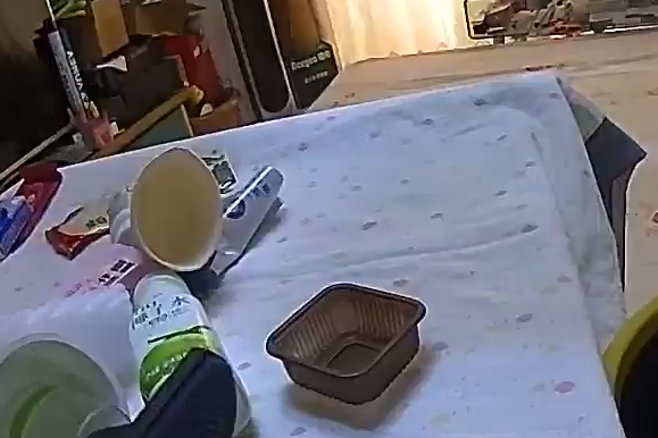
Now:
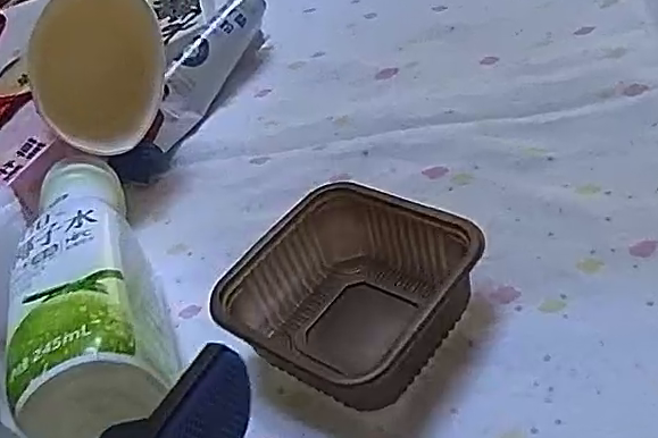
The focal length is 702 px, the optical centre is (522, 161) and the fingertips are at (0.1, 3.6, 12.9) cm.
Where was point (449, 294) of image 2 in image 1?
[405, 336]
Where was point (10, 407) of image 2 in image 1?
[143, 398]
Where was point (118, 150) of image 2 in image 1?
[191, 268]
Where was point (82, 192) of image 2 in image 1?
[173, 289]
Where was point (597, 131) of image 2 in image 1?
[502, 255]
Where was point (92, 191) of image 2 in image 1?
[179, 289]
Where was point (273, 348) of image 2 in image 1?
[301, 376]
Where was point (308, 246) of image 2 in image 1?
[322, 323]
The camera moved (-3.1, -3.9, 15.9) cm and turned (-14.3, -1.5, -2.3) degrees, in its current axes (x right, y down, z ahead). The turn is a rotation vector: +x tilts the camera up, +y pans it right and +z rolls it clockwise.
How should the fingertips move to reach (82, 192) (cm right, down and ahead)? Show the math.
Match in image 1: (173, 289)
Lens distortion: too large to triangulate
Depth ≈ 23.4 cm
Right of the camera ≈ -17.1 cm
Down from the camera ≈ 1.2 cm
Offset = (right, down, depth) − fingertips = (-17.1, 1.2, 23.4) − (0.1, 3.6, 12.9) = (-17.2, -2.4, 10.5) cm
If I closed now, would that point be between the fingertips? no
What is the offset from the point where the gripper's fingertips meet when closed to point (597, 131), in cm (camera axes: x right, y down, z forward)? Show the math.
Match in image 1: (502, 255)
Lens distortion: small
Corrected for the turn = (502, 255) rotated by (14.3, 1.5, 2.3) degrees = (520, 78)
Parallax in x = 520 − 597 = -77 px
Pixels from centre = 520 − 522 = -2 px
Depth = (focal length × move right − pixels from centre × move ahead) / parallax = (702 × (-3.1) − (-2) × 15.9) / (-77) = (-2176.2 − (-31.8)) / (-77) = -2144.4 / (-77) = 27.8 cm
Right of the camera = (x − centre x) × depth / focal length = (597 − 522) × 27.8 / 702 = 3.0 cm
Down from the camera = (y − centre y) × depth / focal length = (131 − 161) × 27.8 / 702 = -1.2 cm
Offset = (right, down, depth) − fingertips = (3.0, -1.2, 27.8) − (0.1, 3.6, 12.9) = (2.9, -4.8, 14.9) cm
If I closed now, would that point be between the fingertips? no
